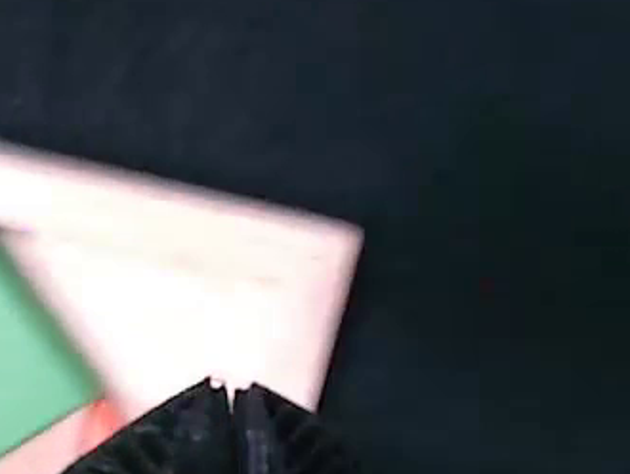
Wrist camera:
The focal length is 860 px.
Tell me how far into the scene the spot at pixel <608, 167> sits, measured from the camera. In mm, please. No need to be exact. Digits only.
148
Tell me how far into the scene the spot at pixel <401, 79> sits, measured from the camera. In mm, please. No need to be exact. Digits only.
145
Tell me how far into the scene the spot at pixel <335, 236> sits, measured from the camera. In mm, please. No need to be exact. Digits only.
143
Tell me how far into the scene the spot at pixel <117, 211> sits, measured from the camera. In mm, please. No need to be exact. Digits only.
144
